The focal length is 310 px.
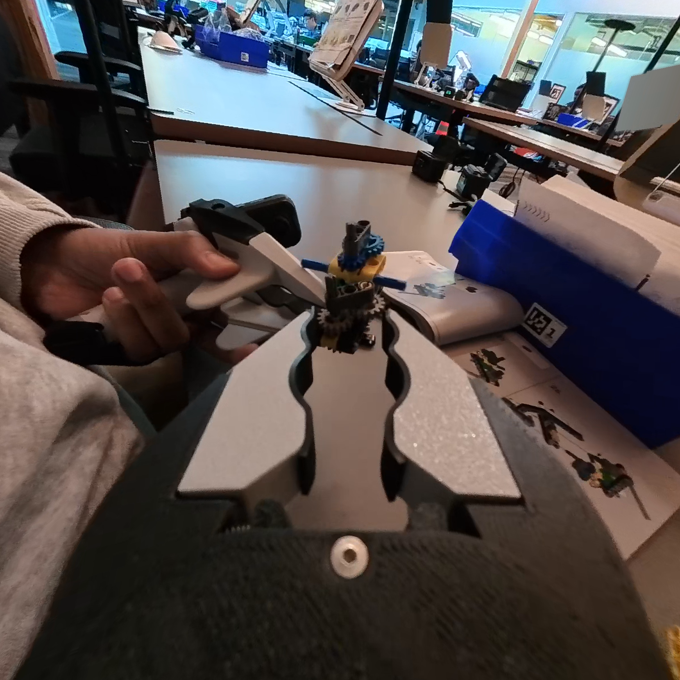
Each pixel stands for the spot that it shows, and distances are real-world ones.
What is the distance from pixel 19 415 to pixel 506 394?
0.297 meters

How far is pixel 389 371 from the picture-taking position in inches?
4.32

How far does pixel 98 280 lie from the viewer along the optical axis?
0.635 feet

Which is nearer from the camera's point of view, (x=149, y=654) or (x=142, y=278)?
(x=149, y=654)

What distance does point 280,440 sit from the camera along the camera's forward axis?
0.074m

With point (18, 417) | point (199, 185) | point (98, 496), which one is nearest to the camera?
point (18, 417)

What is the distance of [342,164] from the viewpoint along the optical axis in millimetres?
711

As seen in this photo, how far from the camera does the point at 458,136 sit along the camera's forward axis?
9.756 feet

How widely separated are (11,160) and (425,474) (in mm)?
1187

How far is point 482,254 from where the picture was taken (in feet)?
1.183

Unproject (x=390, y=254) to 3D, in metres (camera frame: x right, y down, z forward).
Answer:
(0.071, -0.117, 0.427)

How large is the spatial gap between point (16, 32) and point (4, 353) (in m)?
1.816

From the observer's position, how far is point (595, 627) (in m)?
0.045

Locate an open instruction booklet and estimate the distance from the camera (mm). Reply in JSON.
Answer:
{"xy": [565, 443], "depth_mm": 240}

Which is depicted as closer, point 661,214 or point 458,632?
point 458,632

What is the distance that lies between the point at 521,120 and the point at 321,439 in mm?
2933

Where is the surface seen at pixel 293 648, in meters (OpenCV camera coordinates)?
(-0.006, 0.040, 0.041)

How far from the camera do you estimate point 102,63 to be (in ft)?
2.025
